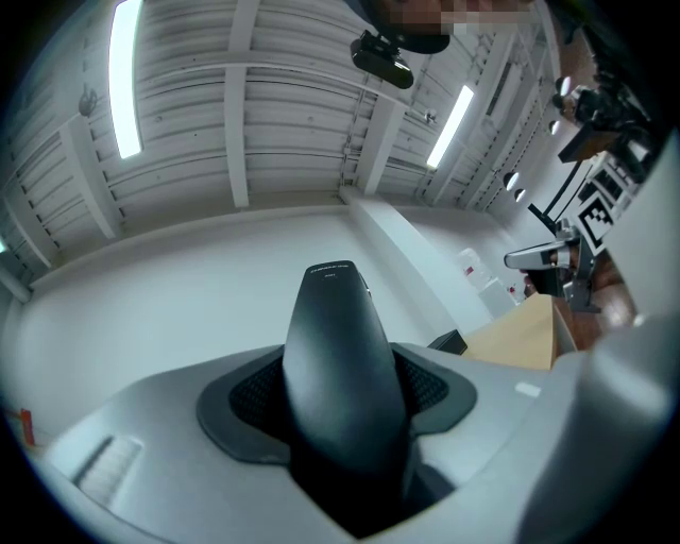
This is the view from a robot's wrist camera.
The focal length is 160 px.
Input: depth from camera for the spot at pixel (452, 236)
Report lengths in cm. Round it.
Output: 252
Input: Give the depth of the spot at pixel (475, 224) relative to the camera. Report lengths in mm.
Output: 3392
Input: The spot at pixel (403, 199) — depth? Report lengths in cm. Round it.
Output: 266
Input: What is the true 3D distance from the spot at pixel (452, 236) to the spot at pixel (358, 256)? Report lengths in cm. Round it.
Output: 208
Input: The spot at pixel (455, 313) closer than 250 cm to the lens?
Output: Yes
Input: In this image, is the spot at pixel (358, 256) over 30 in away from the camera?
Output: Yes
